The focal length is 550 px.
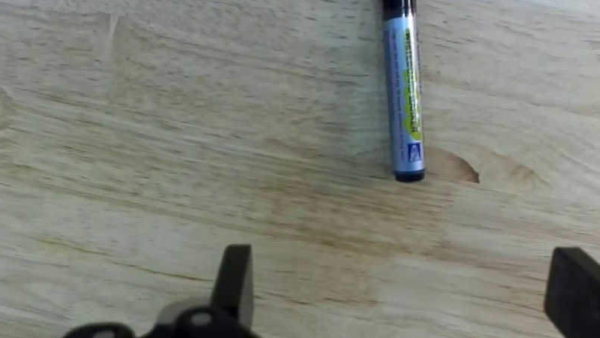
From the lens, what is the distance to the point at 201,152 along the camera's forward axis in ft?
1.072

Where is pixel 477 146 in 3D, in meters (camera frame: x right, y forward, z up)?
(0.103, 0.320, 0.013)

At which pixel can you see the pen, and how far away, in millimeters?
(402, 89), 298 millimeters

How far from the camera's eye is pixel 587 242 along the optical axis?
330 millimetres

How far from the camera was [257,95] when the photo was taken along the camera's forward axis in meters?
0.319

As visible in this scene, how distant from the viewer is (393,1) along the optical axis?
29.1cm

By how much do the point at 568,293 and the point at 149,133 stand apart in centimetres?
24.7

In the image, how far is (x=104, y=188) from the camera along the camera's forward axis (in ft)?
1.095

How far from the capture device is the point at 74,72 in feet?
1.049

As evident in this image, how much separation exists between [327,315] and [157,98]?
16.9 cm

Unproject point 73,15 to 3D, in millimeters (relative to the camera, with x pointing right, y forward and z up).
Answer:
(-126, 313, 85)

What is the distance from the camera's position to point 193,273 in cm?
34.3

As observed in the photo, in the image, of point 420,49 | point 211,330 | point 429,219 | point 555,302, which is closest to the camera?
point 211,330

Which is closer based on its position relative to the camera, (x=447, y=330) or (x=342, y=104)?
(x=342, y=104)

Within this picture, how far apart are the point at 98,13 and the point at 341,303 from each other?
22.2cm

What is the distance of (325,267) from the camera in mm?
339

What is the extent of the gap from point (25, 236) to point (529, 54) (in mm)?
318

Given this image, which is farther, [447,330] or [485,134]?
[447,330]
